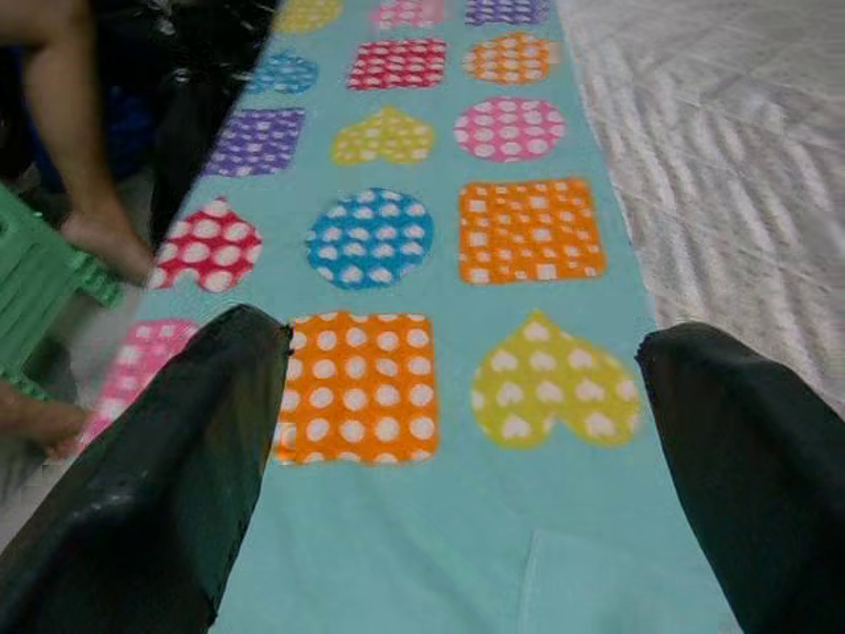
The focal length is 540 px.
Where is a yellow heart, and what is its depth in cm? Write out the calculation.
Position in the image: (388, 135)
Opposite edges: (336, 137), (434, 133)
Size in the image = sqrt((434 - 336)^2 + (137 - 133)^2) = 98 px
True size ≈ 12.0 cm
Distance = focal length * true size / size in the image = 540 * 12.0 / 98 = 66.1 cm
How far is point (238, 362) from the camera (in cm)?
7.8
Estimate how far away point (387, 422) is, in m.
0.419
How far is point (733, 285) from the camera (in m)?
0.480
